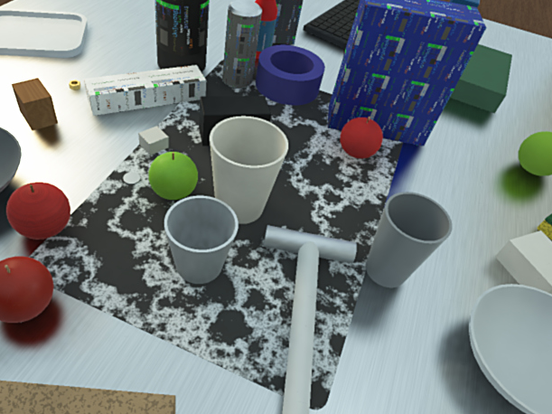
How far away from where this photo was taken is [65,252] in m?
0.50

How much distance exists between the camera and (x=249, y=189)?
1.685ft

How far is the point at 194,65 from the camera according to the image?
2.420ft

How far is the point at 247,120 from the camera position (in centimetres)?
54.2

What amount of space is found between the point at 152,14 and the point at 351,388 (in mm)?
812

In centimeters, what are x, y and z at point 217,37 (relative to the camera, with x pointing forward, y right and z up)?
(88.7, -11.8, 33.8)

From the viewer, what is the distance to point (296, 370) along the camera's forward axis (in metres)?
0.43

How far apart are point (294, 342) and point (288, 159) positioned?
30.3cm

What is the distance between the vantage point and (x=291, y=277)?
0.53m

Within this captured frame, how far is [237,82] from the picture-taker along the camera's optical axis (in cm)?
76.3

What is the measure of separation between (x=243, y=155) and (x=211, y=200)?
10.7 cm

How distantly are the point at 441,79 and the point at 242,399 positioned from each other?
1.681 ft

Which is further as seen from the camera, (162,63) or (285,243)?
(162,63)

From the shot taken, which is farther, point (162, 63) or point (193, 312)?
point (162, 63)

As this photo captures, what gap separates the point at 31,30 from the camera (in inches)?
31.35

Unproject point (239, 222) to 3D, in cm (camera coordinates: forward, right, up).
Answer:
(57.0, -4.7, -2.0)

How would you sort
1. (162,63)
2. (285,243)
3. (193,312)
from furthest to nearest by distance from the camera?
(162,63) > (285,243) > (193,312)

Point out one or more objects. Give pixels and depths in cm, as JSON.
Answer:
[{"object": "cup", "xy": [200, 232], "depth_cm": 52.0}, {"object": "box", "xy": [145, 89], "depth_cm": 67.6}, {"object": "block", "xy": [539, 264], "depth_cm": 56.2}]
